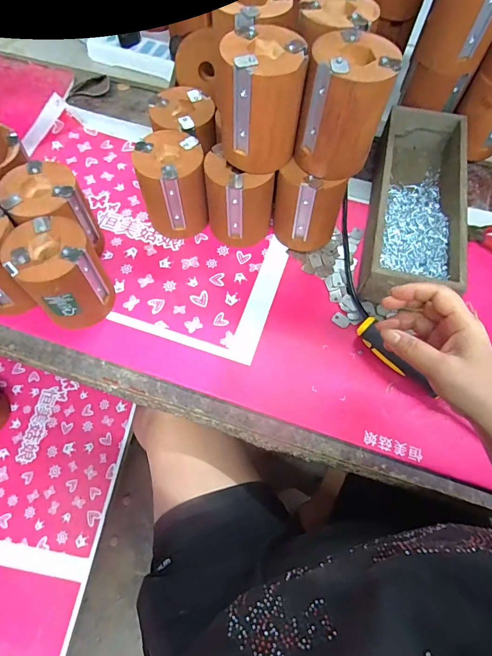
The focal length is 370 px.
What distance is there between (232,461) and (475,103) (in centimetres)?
55.7

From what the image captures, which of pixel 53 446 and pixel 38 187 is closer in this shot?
pixel 38 187

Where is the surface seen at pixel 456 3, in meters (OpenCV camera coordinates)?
(0.233, -0.359, 0.407)

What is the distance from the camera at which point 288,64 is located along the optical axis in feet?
1.03

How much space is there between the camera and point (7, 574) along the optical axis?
0.53 meters

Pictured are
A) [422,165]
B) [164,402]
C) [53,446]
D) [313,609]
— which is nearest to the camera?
[313,609]

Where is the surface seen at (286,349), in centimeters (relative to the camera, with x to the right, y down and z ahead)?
(4.6, 2.4, 42.0)

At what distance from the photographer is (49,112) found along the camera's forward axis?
1.725ft

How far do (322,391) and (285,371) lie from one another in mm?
46

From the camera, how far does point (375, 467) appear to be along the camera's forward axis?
37.2 cm

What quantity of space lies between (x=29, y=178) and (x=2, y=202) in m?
0.04

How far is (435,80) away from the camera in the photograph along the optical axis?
46.4 cm

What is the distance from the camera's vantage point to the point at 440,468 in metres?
0.37

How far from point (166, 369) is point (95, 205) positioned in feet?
0.86

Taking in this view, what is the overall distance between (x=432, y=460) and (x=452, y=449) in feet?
0.07

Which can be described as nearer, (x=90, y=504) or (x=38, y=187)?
(x=38, y=187)

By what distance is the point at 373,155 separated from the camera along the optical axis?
55.0 centimetres

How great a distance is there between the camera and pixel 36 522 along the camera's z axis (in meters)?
0.55

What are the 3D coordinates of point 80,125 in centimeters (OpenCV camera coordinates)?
(-24.9, -30.4, 55.3)

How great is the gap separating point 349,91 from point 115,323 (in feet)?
1.08

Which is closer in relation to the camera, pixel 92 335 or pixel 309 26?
pixel 309 26

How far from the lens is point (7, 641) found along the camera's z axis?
0.50 meters

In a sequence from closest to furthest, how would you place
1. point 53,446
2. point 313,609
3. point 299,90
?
1. point 313,609
2. point 299,90
3. point 53,446
